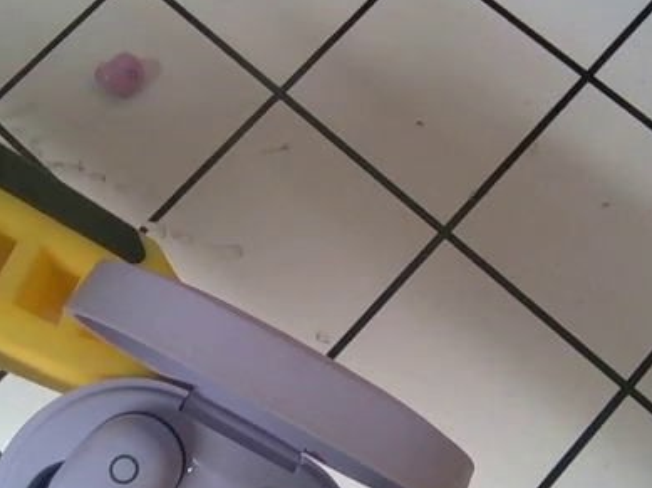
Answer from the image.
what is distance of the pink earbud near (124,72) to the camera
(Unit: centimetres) The camera sees the pink earbud near (124,72) at a depth of 31.2 centimetres.
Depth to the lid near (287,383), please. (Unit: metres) Along the camera's viewing axis, the lid near (287,383) is 0.079 metres out.
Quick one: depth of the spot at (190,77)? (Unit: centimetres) The distance between the lens and the spot at (190,77) is 31.6 centimetres.
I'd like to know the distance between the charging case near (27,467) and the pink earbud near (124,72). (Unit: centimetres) The Euclidean distance from the charging case near (27,467) to the pink earbud near (124,72) measures 24.9 centimetres.
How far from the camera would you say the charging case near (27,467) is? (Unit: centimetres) In this image, the depth of the charging case near (27,467) is roughly 9.5 centimetres.
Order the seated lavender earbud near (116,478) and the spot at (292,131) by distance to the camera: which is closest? Of the seated lavender earbud near (116,478) and the spot at (292,131), the camera is closer to the seated lavender earbud near (116,478).
